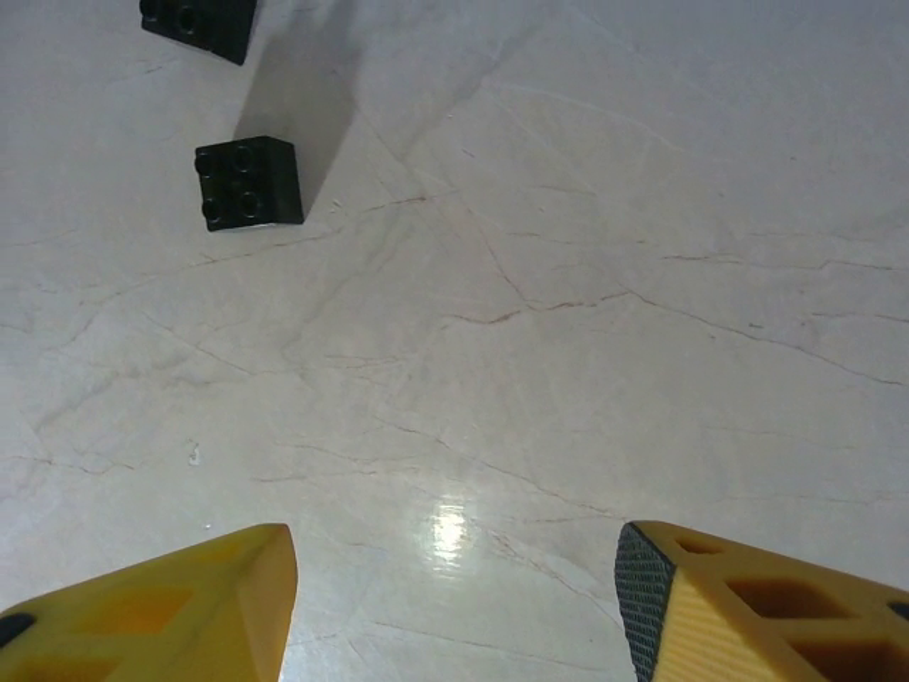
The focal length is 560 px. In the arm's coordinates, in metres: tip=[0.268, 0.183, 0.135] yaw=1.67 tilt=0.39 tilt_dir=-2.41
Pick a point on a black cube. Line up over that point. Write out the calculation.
Black cube: pixel (247, 176)
Where the gripper would land: (532, 388)
Offset right in the picture ≈ -0.101 m
Offset up in the picture ≈ 0.080 m
Picture right, in the arm's axes = (cos(yaw), sin(yaw)) = (cos(1.67), sin(1.67)) = (-0.099, 0.995)
Picture up, in the arm's axes = (-sin(yaw), cos(yaw)) = (-0.995, -0.099)
Move = offset right × picture right + offset up × picture up = -0.101 × (-0.099, 0.995) + 0.080 × (-0.995, -0.099) = (-0.070, -0.108) m
Goal = tip + move = (0.268, 0.183) + (-0.070, -0.108) = (0.198, 0.075) m
Distance to move = √((-0.070)² + (-0.108)²) = 0.129 m
Lined up to begin with (within 0.02 m)? 0.129 ≥ 0.02, so no
